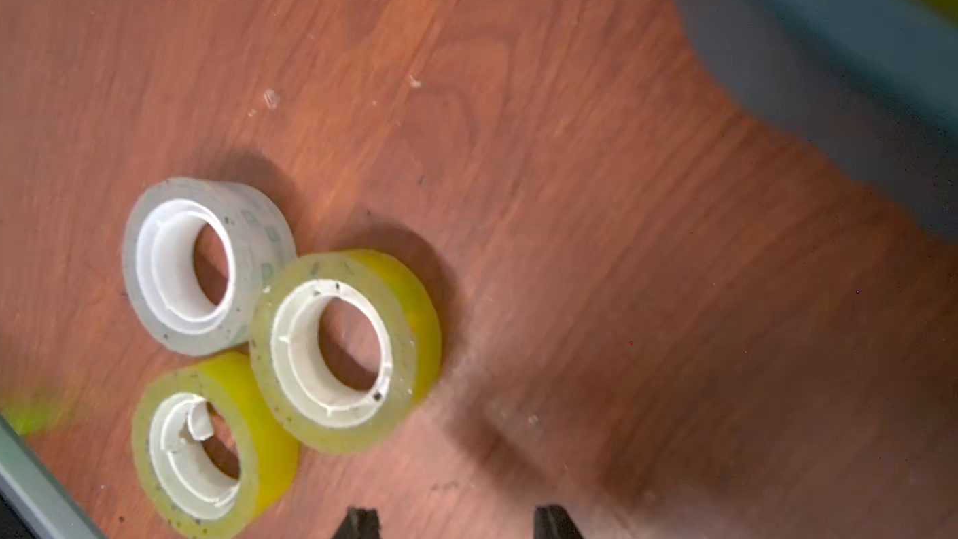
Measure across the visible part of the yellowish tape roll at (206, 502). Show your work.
True size ~ 4.6 cm
Edges: (166, 374), (252, 520)
Size in the image = sqrt((252 - 166)**2 + (520 - 374)**2) = 169 px
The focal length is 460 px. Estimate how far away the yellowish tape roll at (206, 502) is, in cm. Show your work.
Distance = focal length * true size / size in the image = 460 * 4.6 / 169 = 12.5 cm
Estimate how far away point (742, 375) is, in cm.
10.3
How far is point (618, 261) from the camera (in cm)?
10.8
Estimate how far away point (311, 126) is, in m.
0.13
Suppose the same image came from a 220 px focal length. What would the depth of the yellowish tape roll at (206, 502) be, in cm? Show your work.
Distance = focal length * true size / size in the image = 220 * 4.6 / 169 = 6.0 cm
